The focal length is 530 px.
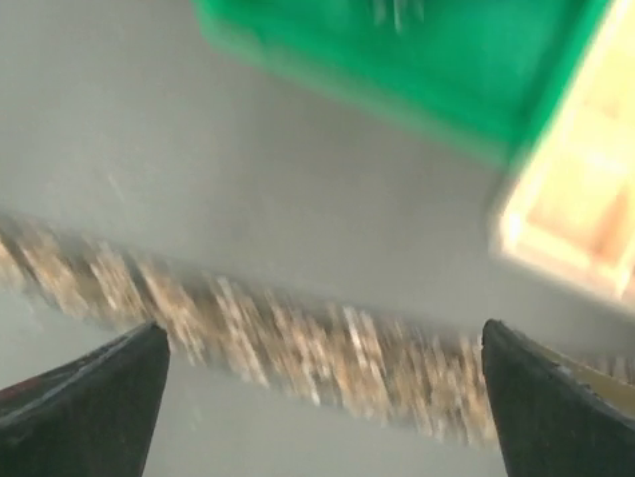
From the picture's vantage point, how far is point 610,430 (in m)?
0.079

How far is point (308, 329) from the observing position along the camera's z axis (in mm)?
400

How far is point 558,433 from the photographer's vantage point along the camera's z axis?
0.096m

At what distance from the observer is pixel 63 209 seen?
430mm

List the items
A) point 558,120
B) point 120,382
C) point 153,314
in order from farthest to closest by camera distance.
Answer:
point 153,314
point 558,120
point 120,382

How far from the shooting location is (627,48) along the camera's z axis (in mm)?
327

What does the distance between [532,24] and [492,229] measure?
146 millimetres

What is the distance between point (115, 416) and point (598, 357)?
364mm

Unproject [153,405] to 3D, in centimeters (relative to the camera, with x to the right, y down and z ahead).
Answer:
(-4.3, 4.3, 13.5)

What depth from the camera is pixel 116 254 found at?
0.423 metres

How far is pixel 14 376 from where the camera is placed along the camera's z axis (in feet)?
1.429

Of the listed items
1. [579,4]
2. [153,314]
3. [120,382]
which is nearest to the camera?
[120,382]

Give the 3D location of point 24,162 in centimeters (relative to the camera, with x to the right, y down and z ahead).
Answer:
(-23.7, -6.1, 43.4)

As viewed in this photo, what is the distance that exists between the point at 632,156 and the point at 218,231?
29.5 cm

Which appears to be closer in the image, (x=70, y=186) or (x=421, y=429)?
(x=421, y=429)

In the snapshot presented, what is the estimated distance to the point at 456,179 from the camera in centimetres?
38.6

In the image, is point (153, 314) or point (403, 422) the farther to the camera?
point (153, 314)

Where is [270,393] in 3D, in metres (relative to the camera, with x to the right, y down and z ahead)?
(-0.036, 0.121, 0.405)

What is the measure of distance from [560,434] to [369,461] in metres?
0.329

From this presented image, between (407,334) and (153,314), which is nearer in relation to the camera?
(407,334)

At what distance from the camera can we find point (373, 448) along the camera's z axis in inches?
15.53

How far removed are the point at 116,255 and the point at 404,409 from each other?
256 millimetres

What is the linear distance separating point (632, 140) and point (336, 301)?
22.8cm
